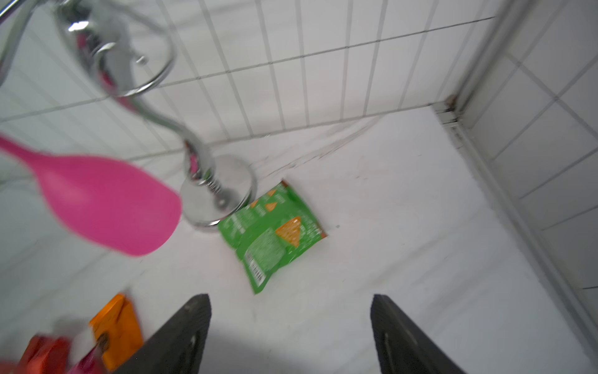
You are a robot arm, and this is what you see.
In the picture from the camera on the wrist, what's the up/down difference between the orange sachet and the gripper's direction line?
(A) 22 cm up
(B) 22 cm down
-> B
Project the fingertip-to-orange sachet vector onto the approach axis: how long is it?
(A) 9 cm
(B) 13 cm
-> B
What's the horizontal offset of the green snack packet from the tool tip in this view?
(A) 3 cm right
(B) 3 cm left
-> B
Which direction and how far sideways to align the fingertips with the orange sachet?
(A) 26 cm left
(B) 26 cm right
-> A
